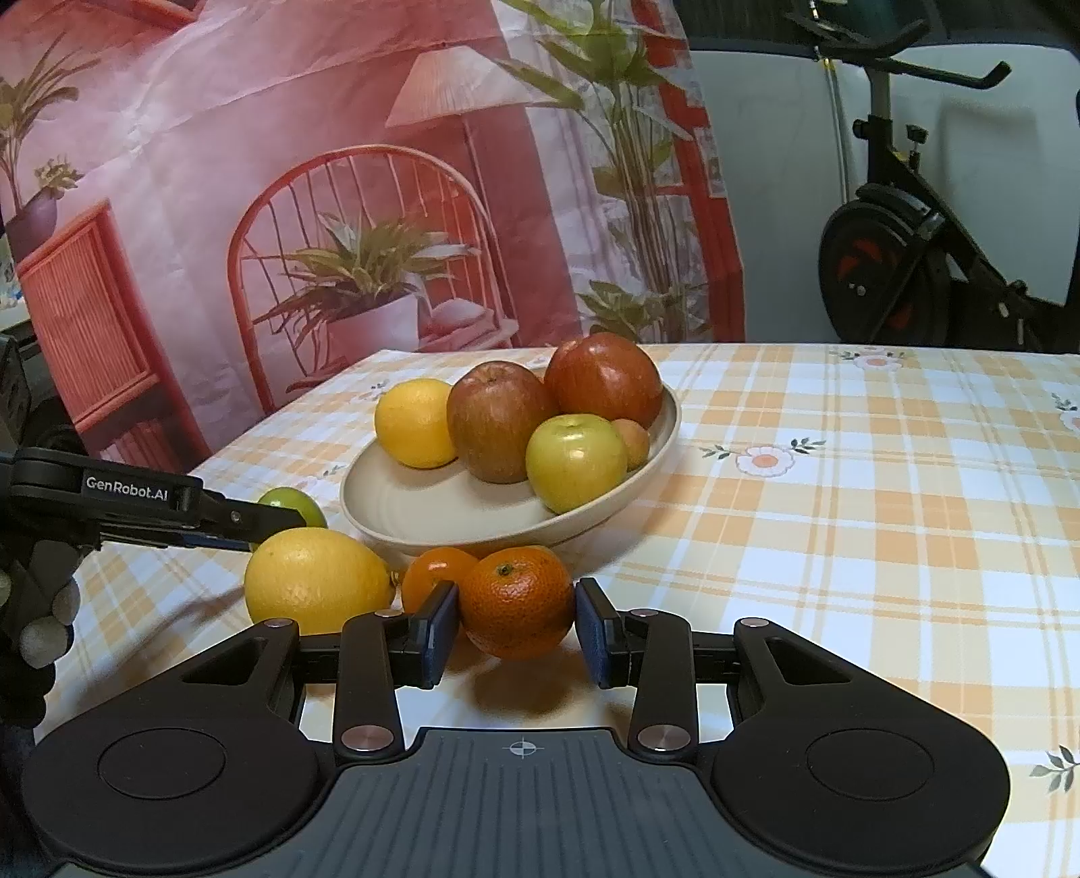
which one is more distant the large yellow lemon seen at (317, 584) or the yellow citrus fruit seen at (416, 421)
The more distant is the yellow citrus fruit.
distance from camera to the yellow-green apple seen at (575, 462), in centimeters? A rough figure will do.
Its depth is about 21 centimeters.
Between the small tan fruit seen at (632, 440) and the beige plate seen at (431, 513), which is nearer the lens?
Pretty sure it's the small tan fruit.
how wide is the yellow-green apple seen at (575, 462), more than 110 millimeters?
nope
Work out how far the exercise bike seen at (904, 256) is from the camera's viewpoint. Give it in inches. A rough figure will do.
Around 32 inches.
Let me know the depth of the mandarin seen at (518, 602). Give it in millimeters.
The camera is 129 millimeters from the mandarin seen at (518, 602).
